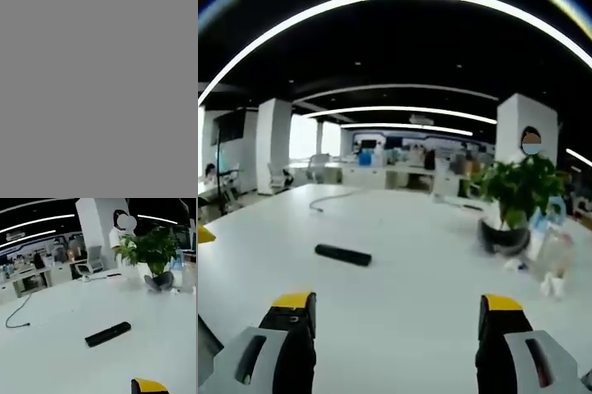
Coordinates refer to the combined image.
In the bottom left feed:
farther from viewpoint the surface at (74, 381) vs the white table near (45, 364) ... the white table near (45, 364)
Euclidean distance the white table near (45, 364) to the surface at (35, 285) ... 466 cm
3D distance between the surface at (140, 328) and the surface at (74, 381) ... 26 cm
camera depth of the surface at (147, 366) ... 28 cm
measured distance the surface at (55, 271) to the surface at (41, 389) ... 272 cm
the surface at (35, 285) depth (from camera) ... 448 cm
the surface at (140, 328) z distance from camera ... 42 cm
